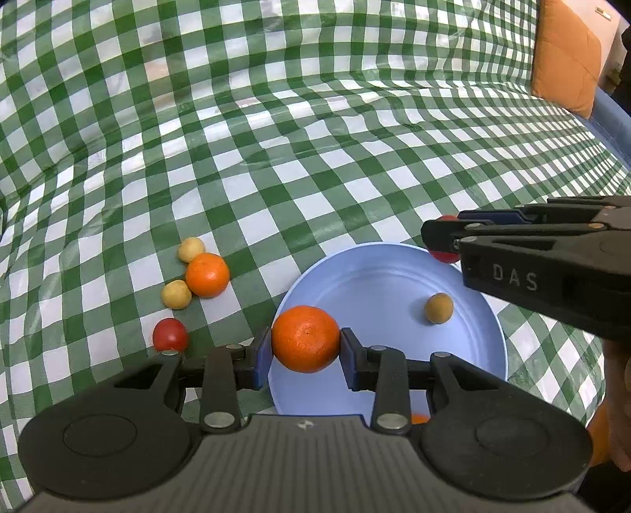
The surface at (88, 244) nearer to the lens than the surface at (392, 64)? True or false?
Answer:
True
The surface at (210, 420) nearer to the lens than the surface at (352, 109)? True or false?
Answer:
True
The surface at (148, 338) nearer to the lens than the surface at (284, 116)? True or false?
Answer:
True
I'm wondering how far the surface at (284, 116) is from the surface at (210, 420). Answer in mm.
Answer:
400
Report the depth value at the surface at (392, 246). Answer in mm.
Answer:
255
